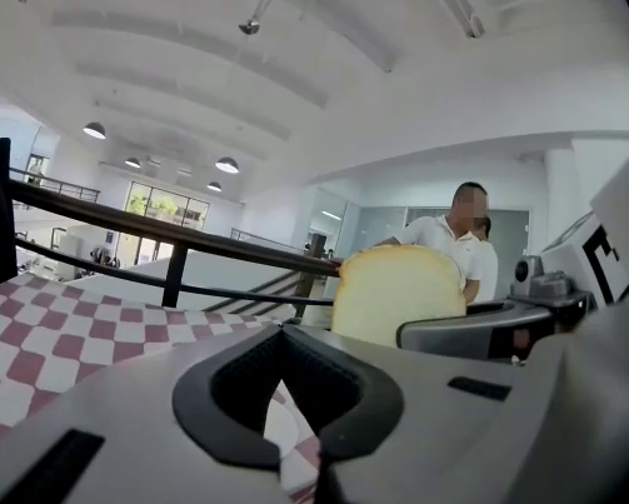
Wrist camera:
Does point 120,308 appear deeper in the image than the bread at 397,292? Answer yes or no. yes
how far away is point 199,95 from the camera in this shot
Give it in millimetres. about 2641 millimetres
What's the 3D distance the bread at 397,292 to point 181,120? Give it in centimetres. about 551.4 centimetres
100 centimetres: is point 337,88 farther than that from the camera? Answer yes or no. yes
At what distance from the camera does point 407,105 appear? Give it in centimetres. about 166.7 centimetres
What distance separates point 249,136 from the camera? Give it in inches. about 155.4 inches
